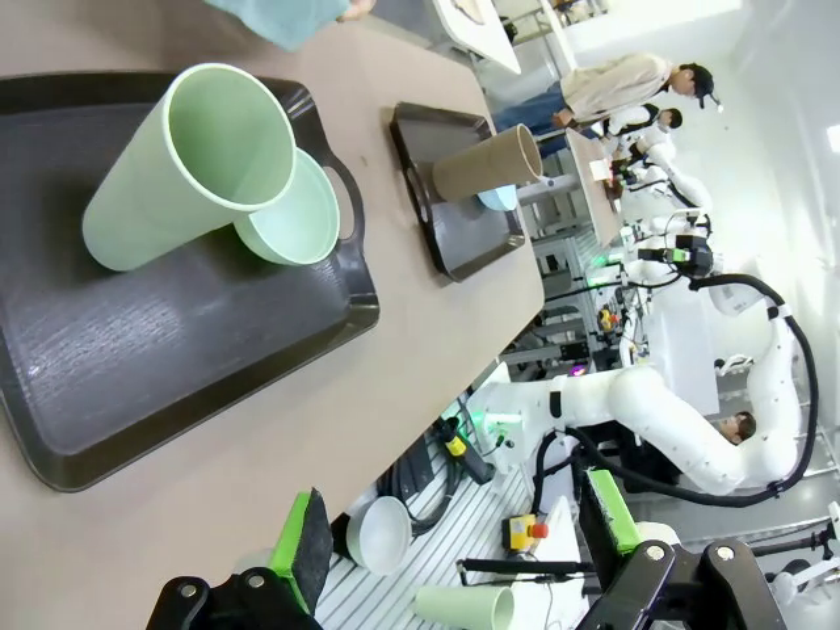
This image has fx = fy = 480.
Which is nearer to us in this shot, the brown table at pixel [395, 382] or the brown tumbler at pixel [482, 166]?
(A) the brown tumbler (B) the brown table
(B) the brown table
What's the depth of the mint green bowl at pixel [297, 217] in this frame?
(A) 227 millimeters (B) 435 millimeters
(B) 435 millimeters
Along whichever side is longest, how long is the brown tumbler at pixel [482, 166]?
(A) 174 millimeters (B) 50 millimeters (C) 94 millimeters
(A) 174 millimeters
